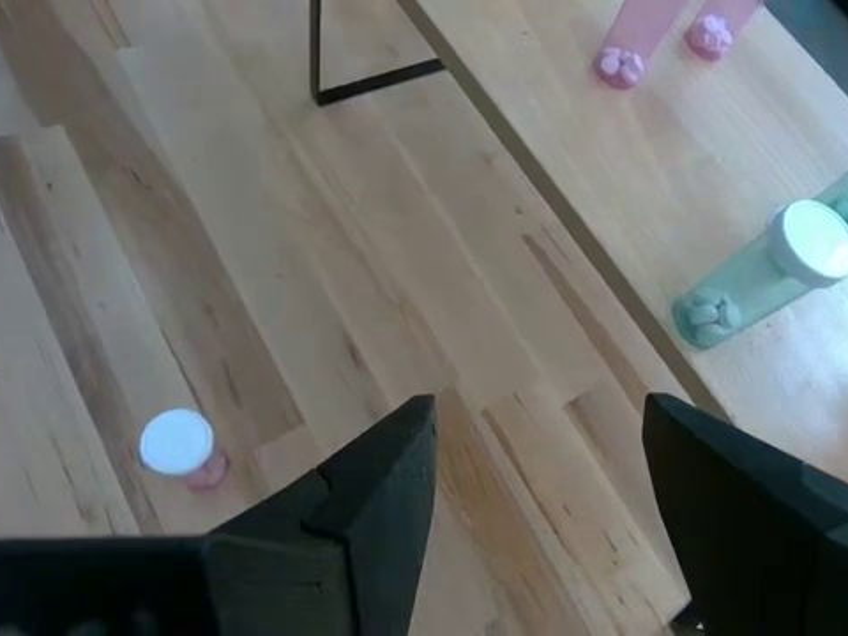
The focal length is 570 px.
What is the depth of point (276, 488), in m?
0.290
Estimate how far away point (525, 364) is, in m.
0.357
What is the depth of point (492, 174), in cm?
40.7
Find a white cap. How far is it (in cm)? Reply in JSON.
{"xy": [811, 235], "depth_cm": 16.2}
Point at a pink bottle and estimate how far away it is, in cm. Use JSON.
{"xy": [628, 68], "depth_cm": 26.2}
